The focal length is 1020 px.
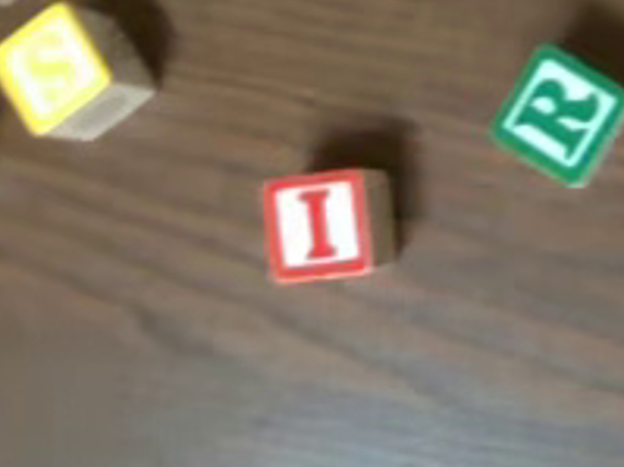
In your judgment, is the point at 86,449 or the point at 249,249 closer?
the point at 249,249

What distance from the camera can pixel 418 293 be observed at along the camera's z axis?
12.51 inches

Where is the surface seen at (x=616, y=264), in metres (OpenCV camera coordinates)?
(0.092, 0.009, 0.297)

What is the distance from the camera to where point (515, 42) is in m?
0.305

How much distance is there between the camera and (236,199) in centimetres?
33.7

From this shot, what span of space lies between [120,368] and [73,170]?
67 millimetres

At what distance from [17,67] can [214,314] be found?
0.096 meters

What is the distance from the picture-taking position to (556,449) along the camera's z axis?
0.304 meters

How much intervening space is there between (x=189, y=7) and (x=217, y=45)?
0.051 ft

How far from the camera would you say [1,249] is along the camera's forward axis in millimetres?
366

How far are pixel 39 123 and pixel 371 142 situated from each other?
0.326 feet

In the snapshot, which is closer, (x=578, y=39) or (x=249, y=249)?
(x=578, y=39)

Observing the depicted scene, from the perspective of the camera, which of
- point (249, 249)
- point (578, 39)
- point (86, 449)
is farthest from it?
point (86, 449)

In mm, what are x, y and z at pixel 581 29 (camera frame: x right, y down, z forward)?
(81, -62, 299)

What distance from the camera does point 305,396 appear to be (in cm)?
33.1

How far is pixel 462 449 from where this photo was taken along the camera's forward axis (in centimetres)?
31.4

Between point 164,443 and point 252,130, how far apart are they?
0.107 metres

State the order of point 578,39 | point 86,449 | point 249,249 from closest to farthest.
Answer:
point 578,39
point 249,249
point 86,449

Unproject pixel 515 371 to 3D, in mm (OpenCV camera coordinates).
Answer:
(63, 43, 308)

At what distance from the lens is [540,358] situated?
305 mm

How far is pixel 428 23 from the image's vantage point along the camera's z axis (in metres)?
0.314

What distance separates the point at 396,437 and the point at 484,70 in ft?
0.387

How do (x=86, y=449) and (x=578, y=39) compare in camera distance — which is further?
(x=86, y=449)
